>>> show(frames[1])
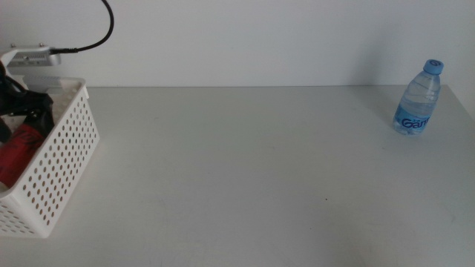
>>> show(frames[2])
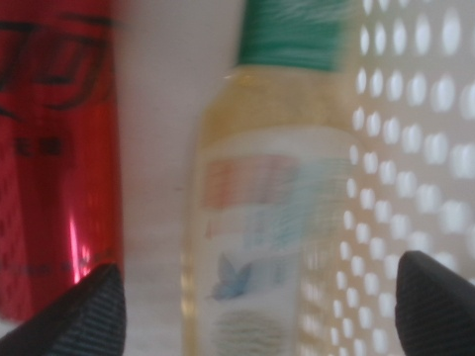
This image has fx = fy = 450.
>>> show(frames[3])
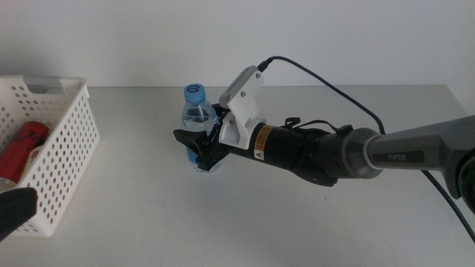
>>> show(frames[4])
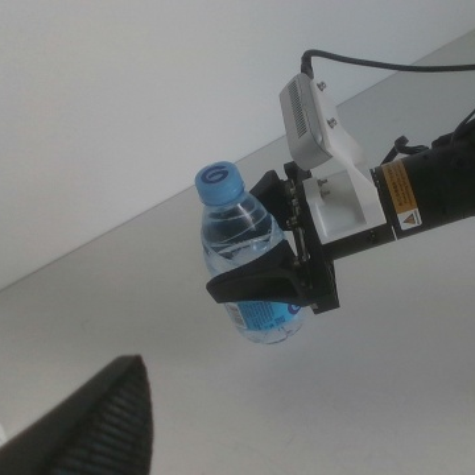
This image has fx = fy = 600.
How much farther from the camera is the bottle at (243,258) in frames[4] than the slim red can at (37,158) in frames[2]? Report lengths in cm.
24 centimeters

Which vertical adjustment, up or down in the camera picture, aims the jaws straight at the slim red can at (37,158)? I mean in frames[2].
up

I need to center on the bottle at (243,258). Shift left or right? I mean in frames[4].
left

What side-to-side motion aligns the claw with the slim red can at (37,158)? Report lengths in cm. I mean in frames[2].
9 centimeters to the left

